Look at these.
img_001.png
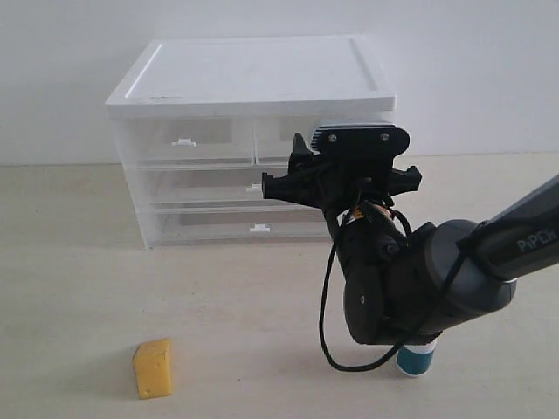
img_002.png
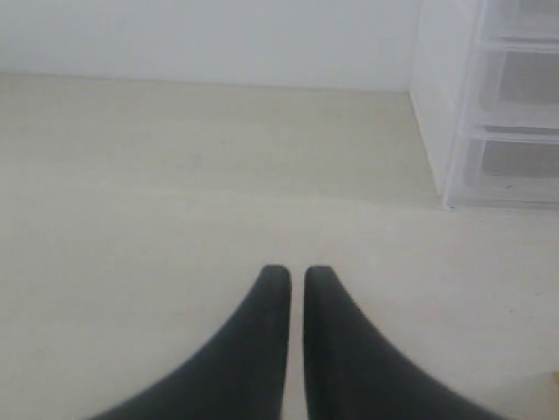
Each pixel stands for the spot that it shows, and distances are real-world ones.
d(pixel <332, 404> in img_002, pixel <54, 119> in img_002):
64 centimetres
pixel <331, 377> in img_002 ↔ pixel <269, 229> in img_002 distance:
38 centimetres
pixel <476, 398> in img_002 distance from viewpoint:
32 centimetres
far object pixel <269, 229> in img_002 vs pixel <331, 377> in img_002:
pixel <269, 229> in img_002
